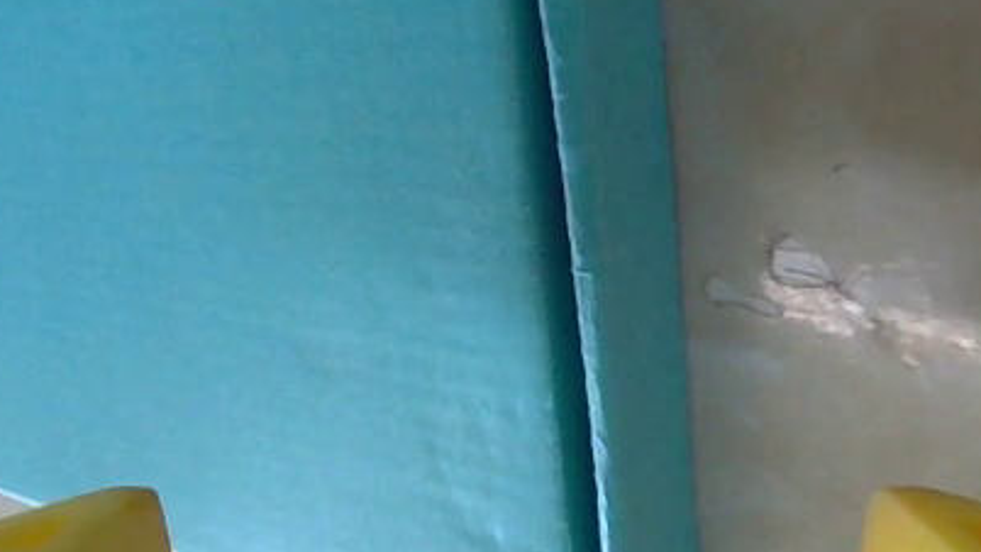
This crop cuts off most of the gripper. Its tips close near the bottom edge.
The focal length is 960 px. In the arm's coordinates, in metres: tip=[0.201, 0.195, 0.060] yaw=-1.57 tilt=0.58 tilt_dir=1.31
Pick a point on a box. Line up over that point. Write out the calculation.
Box: pixel (203, 64)
Going straight down, the gripper lands at: (647, 397)
Error right in the picture ≈ -0.061 m
Error up in the picture ≈ 0.037 m
Picture right, in the arm's axes = (cos(yaw), sin(yaw)) = (cos(-1.57), sin(-1.57)) = (0.001, -1.000)
Picture up, in the arm's axes = (-sin(yaw), cos(yaw)) = (1.000, 0.001)
Move = error right × picture right + error up × picture up = -0.061 × (0.001, -1.000) + 0.037 × (1.000, 0.001) = (0.037, 0.061) m
New position = tip + move = (0.201, 0.195) + (0.037, 0.061) = (0.238, 0.256) m
Length of the move = √(0.037² + 0.061²) = 0.071 m
Already lined up (within 0.02 m)? 0.071 ≥ 0.02, so no
